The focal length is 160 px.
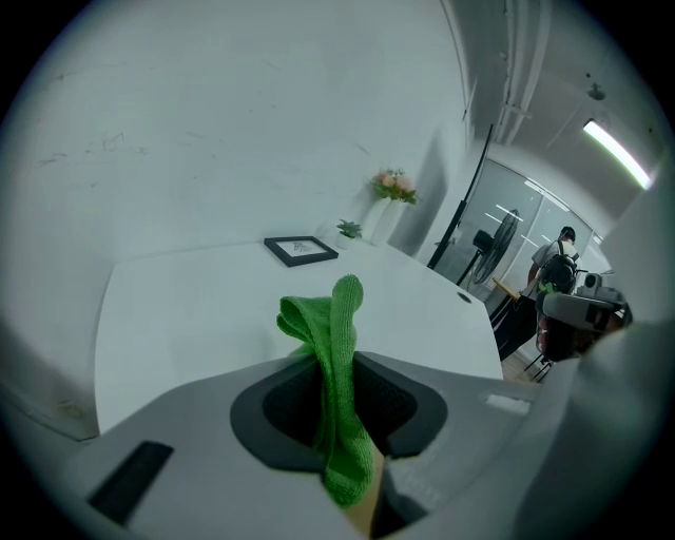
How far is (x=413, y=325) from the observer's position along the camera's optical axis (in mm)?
281

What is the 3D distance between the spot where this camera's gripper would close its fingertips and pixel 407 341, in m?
0.181

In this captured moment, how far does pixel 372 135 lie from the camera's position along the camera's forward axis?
41.5 cm

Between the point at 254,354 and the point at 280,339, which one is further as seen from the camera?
the point at 280,339

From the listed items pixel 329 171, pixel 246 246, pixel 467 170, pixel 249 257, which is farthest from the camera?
pixel 467 170

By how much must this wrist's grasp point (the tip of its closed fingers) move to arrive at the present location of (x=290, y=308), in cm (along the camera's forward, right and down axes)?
(0.0, -4.2, -2.6)

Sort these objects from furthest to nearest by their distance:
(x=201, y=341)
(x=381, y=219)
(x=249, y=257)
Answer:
(x=381, y=219) → (x=249, y=257) → (x=201, y=341)

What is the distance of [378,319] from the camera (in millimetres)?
267

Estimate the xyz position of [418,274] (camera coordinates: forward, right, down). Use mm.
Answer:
(542, 293, 18)

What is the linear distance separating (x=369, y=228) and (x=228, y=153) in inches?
24.23

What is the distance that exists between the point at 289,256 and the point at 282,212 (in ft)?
0.419

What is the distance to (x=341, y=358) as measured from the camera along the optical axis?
0.300 ft

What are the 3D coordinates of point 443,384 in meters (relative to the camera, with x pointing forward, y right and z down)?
(0.052, 0.045, 0.049)

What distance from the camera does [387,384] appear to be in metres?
0.065

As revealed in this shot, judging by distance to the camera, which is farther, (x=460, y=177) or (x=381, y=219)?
(x=460, y=177)

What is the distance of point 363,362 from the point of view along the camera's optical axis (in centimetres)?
8.5

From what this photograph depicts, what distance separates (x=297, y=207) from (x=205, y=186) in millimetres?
221

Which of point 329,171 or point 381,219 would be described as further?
point 381,219

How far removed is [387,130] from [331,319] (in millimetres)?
654

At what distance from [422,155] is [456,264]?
254.6cm

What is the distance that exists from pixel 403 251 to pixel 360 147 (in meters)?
1.239

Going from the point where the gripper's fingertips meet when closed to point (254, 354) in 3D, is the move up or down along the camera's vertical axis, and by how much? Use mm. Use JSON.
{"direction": "down", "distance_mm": 38}

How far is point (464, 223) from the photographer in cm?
227.2

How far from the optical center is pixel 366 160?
1.529 feet

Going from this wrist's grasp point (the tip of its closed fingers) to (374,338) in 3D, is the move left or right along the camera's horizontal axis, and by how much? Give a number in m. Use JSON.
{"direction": "right", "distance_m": 0.048}

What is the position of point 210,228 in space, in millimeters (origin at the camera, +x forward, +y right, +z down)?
(259, -251, -82)

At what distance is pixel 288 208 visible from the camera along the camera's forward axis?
1.220ft
